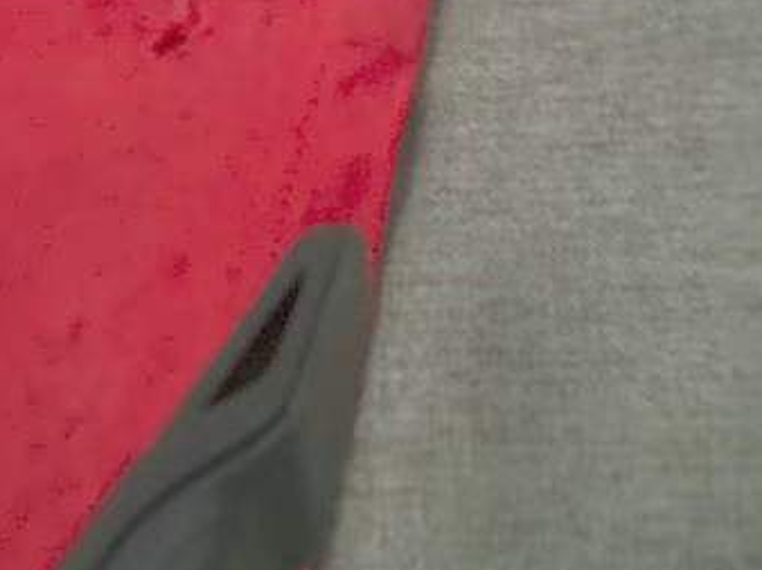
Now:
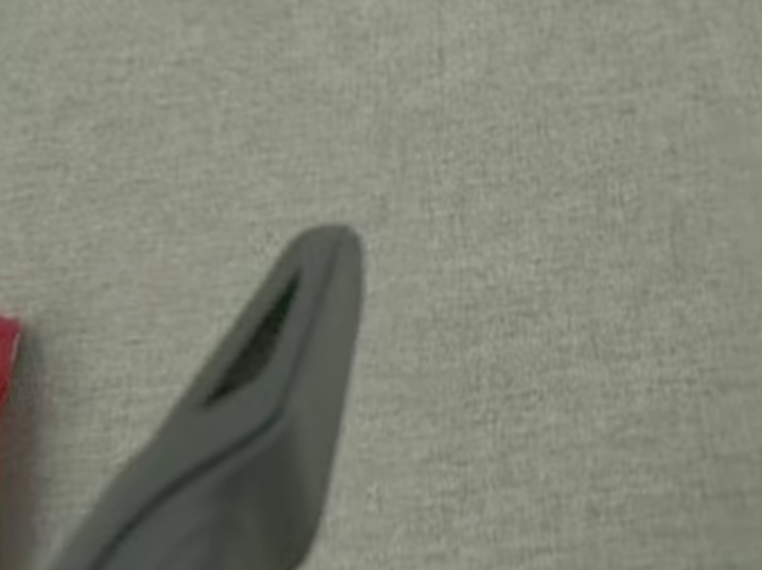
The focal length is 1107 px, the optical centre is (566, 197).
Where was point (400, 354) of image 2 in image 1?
out of view
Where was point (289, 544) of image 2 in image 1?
on the gripper
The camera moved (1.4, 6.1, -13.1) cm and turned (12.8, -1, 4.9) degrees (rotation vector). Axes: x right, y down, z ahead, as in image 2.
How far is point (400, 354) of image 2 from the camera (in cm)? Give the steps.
Match in image 1: out of view, so can't triangulate
Estimated depth ≈ 23.9 cm
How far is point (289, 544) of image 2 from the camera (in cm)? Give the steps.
Match in image 1: it moves with the camera, so can't triangulate
Estimated depth ≈ 8.7 cm
